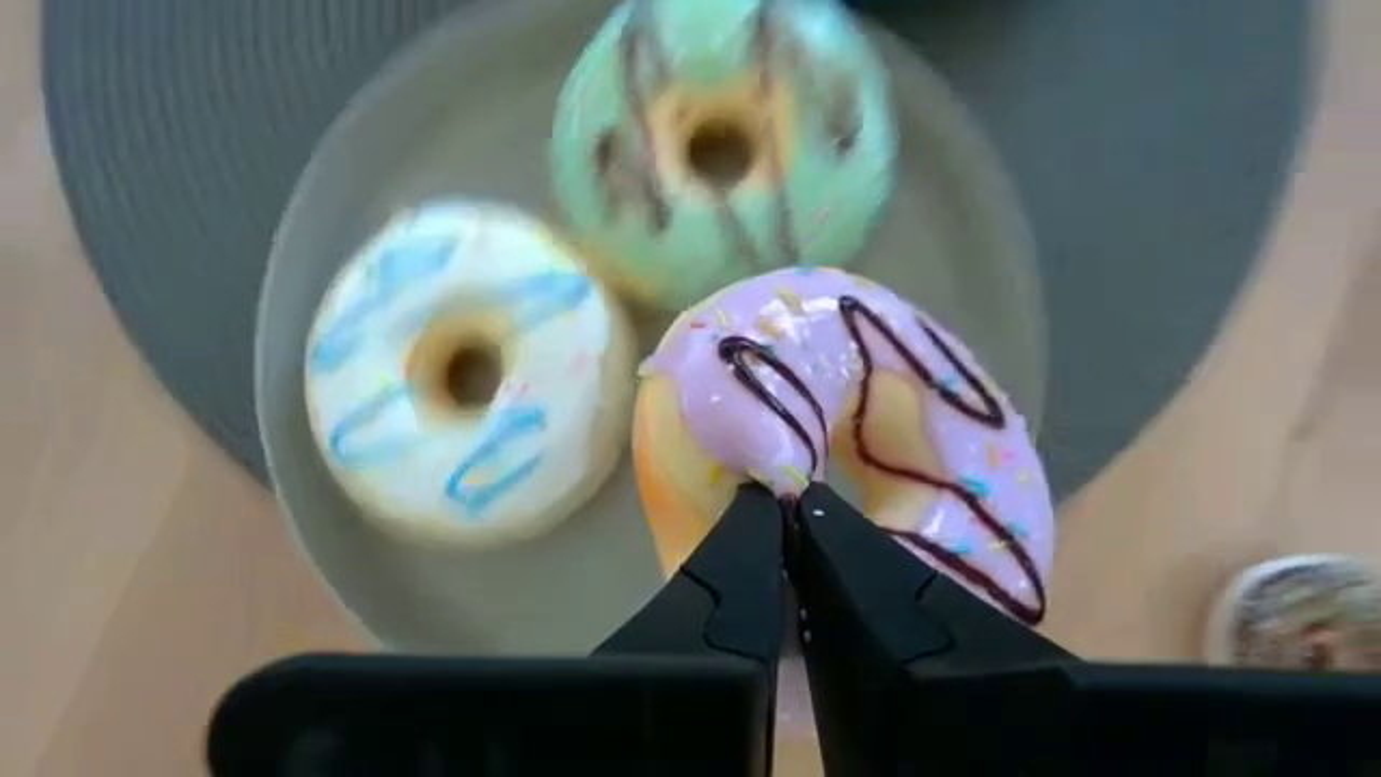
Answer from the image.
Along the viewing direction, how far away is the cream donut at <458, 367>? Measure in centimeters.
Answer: about 16.9cm
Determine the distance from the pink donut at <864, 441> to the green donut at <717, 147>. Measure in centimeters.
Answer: about 8.7cm
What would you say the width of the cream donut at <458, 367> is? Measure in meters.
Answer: about 0.074m
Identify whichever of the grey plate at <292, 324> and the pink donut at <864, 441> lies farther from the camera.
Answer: the grey plate
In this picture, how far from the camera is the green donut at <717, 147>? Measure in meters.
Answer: about 0.170m
